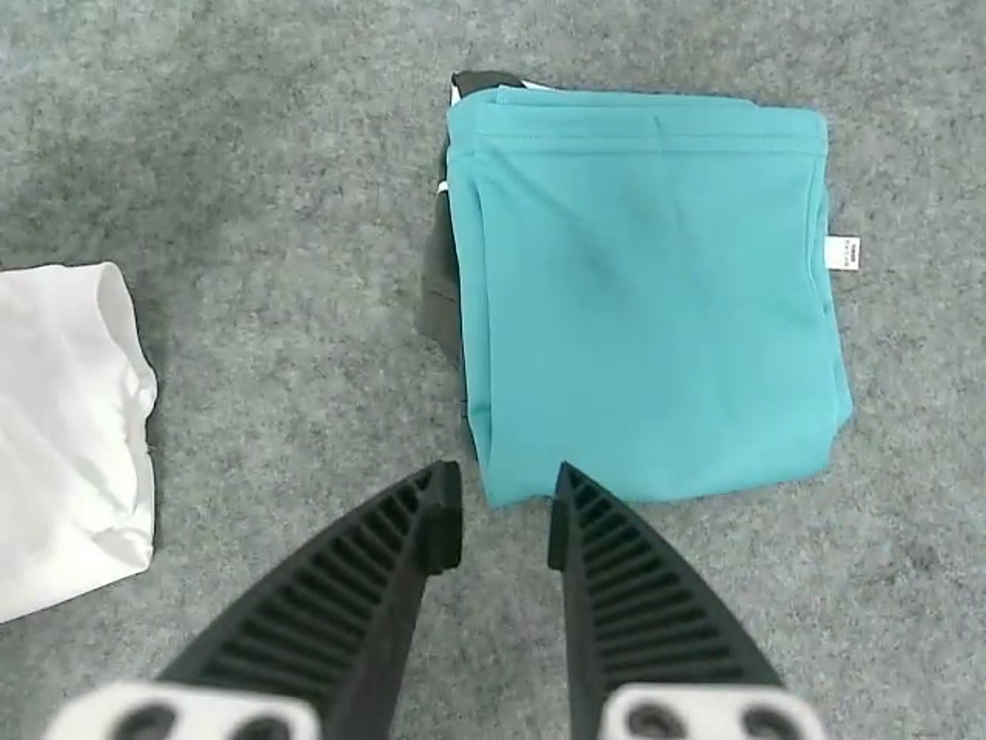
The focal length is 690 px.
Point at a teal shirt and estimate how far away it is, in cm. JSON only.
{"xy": [647, 295], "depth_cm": 27.9}
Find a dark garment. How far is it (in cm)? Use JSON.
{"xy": [439, 295], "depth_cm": 29.5}
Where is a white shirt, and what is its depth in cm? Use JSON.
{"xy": [62, 433], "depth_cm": 28.8}
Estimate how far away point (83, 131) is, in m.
0.304
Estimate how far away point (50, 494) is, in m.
0.285
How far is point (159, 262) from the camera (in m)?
0.300
